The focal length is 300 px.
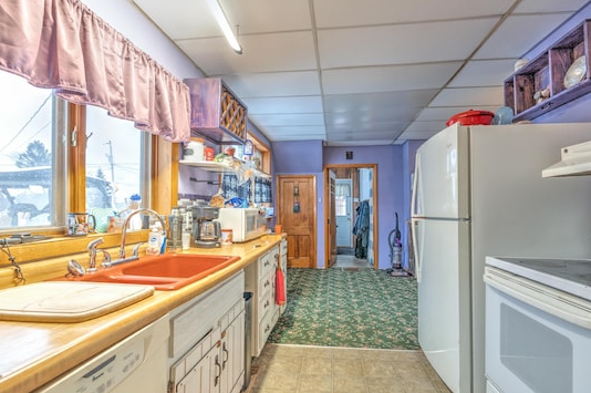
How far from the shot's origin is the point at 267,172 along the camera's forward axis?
550cm

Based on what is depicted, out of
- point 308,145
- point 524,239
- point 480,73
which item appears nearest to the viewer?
point 524,239

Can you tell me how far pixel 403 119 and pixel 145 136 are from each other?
136 inches

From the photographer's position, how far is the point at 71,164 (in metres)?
1.56

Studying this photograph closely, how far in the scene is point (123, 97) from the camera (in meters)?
1.61

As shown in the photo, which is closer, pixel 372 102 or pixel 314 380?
pixel 314 380

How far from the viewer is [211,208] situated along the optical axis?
2.67 meters

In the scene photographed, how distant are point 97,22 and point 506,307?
2.49m

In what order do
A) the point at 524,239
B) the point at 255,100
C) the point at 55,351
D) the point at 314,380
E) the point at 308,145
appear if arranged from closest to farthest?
the point at 55,351
the point at 524,239
the point at 314,380
the point at 255,100
the point at 308,145

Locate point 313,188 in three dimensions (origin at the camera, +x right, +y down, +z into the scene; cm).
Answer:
(35, -14, 577)

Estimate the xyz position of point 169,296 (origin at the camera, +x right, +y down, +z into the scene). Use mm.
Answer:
(-432, 343, 1008)

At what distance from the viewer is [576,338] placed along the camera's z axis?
3.48 ft

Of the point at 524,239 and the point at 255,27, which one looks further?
the point at 255,27

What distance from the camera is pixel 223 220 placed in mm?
2660

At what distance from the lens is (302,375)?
211 centimetres

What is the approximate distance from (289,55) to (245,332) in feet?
7.26

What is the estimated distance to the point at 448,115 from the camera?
419cm

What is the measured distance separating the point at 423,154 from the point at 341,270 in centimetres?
368

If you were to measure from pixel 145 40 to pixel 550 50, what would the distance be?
2.73m

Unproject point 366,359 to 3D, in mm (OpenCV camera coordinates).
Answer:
(572, 1308, 2346)

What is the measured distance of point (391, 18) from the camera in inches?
82.4

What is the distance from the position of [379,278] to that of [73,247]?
4495 millimetres

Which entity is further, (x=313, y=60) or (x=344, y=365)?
(x=313, y=60)
